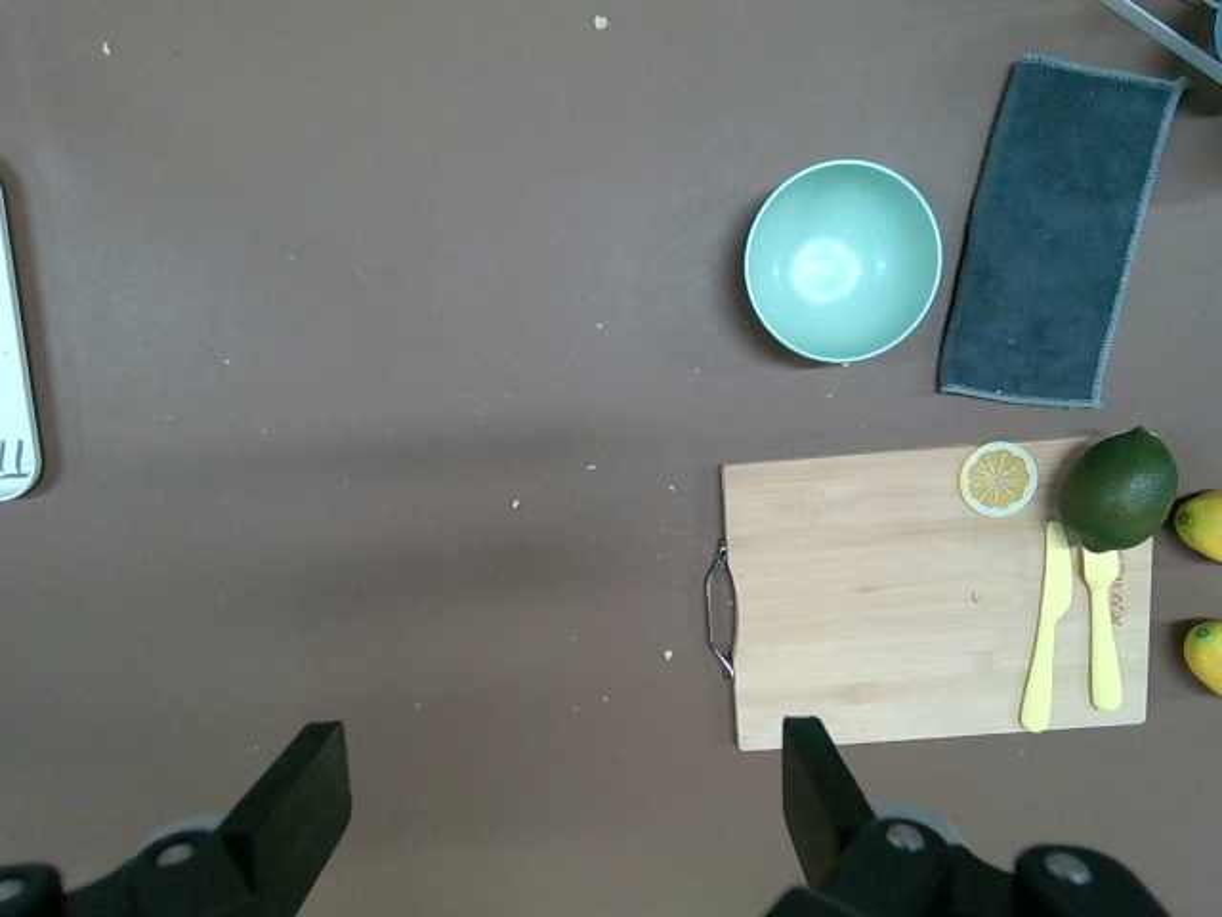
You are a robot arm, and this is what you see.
object width the round blue bowl seen at (846, 239): 13cm
distance camera to the cutting board seen at (888, 602): 58cm
real distance the cutting board seen at (888, 602) to the round blue bowl seen at (846, 239): 28cm
